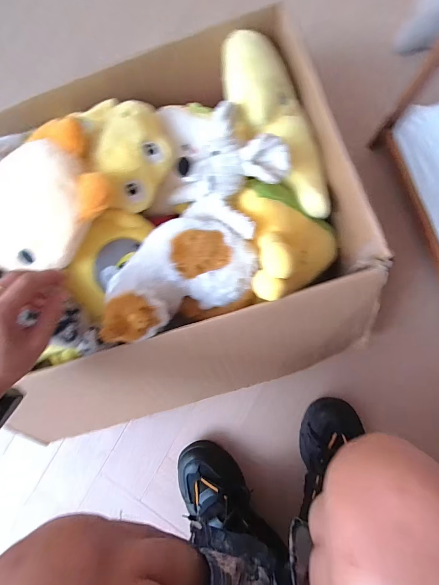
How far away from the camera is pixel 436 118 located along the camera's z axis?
1.967ft

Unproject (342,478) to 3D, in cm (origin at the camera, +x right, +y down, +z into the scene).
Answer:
(7.9, 12.0, 20.3)

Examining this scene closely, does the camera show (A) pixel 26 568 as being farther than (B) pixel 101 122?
No

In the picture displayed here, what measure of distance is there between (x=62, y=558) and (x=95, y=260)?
34.7 centimetres

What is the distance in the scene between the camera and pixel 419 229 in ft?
2.00

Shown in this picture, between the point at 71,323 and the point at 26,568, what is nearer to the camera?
the point at 26,568

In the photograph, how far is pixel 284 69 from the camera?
1.545 ft

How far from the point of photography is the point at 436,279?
23.46 inches

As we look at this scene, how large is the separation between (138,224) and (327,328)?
0.32m

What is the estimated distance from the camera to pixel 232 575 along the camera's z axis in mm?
322

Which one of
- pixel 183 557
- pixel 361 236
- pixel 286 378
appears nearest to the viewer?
pixel 183 557

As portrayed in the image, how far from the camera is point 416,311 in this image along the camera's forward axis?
62.5cm

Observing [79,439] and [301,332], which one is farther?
[79,439]

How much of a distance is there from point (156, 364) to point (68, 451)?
36.1cm

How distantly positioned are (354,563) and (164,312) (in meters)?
0.31

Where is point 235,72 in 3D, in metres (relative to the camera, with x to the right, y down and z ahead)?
(0.023, -0.317, 0.455)

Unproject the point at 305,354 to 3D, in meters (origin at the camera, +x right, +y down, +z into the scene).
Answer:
(0.135, 0.099, 0.499)

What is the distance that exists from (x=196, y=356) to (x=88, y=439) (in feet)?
1.24

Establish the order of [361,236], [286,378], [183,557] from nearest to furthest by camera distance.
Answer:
[183,557] → [361,236] → [286,378]

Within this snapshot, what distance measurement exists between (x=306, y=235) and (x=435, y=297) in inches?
13.24

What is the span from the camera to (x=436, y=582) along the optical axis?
0.15 m

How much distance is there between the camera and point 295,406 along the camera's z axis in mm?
613

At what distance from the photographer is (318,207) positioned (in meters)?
0.44
